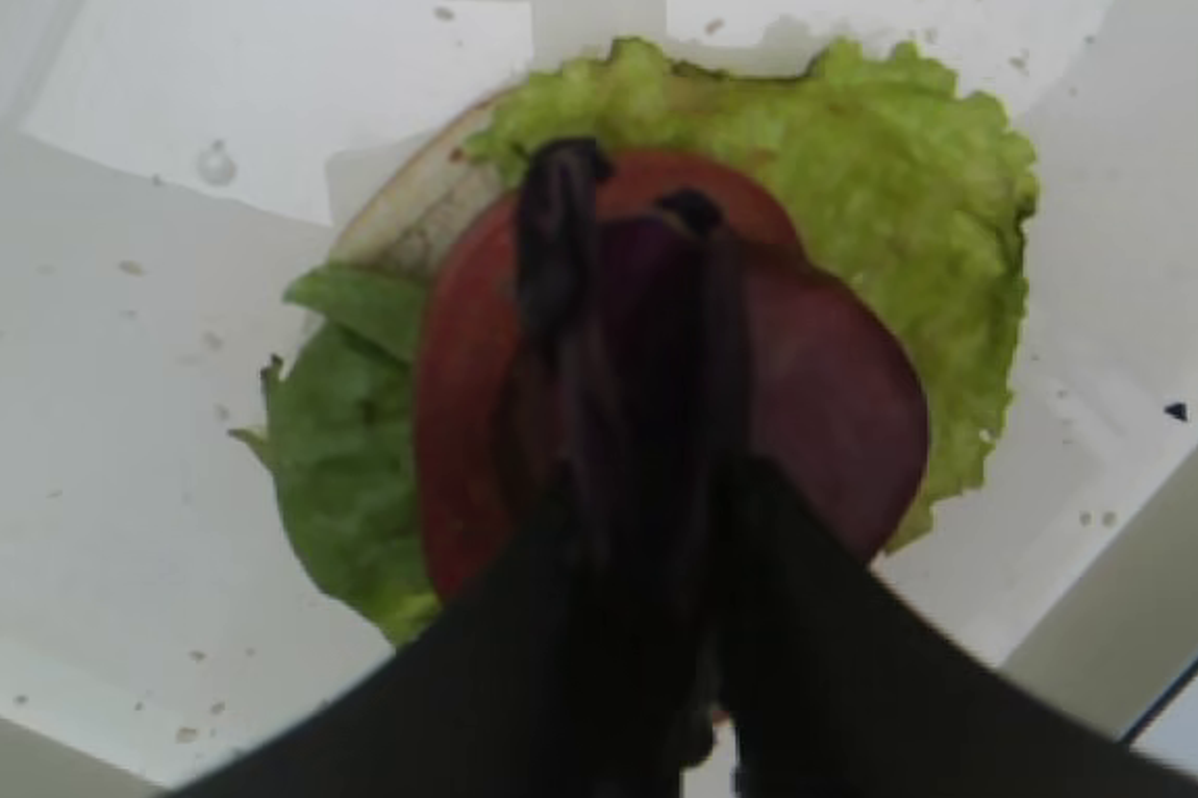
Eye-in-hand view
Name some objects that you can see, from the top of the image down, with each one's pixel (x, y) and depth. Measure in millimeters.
green lettuce leaf: [917, 194]; 152 mm
bread bun: [409, 228]; 152 mm
red tomato slice: [482, 430]; 138 mm
green lettuce leaf: [336, 446]; 153 mm

